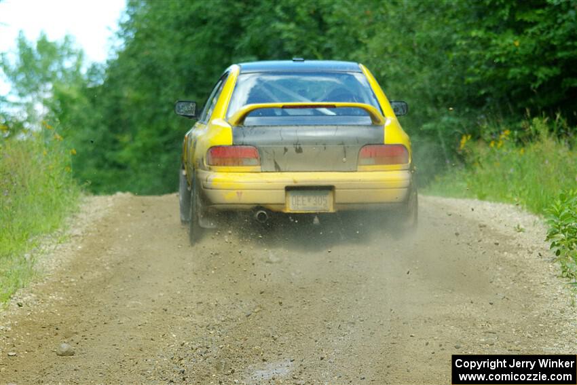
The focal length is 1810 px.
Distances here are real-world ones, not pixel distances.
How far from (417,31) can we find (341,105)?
24333 mm

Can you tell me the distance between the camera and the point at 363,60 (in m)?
44.8

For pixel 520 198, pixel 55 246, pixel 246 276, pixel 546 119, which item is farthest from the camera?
pixel 546 119

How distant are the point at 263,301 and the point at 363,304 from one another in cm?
91

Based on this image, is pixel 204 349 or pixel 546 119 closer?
pixel 204 349

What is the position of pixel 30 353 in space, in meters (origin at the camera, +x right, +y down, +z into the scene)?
(-1.80, 1.12, 12.64)

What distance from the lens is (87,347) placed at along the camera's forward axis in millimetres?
12641

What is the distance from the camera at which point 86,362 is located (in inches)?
472

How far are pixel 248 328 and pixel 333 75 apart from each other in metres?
5.69

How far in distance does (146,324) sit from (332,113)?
14.4ft

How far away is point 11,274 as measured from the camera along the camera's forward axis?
1687 centimetres

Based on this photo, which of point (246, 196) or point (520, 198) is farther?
point (520, 198)

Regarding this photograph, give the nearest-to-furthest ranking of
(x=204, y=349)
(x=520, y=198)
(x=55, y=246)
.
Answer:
(x=204, y=349), (x=55, y=246), (x=520, y=198)

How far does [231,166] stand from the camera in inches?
640

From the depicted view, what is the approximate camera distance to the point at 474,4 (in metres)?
35.7

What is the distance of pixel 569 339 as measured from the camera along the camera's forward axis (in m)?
12.1

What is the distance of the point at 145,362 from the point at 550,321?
316cm

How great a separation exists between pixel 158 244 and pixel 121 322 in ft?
18.0

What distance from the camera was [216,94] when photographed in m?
19.5

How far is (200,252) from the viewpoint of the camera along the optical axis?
17422 millimetres

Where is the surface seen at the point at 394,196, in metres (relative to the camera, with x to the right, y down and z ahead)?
(0.96, 0.04, 16.45)

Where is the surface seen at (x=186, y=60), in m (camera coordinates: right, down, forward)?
(-3.58, -4.61, 63.41)
